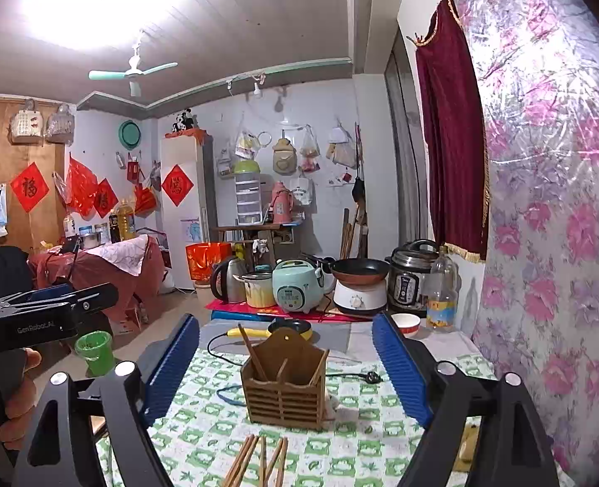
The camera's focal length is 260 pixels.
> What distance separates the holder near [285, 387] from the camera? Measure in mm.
around 397 mm
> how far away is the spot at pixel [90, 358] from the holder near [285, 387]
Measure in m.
around 1.413 m
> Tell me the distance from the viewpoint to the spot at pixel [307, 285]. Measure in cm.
around 103.1 cm
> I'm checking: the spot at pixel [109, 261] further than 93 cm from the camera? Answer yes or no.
yes
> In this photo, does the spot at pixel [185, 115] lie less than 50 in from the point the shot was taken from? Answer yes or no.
no
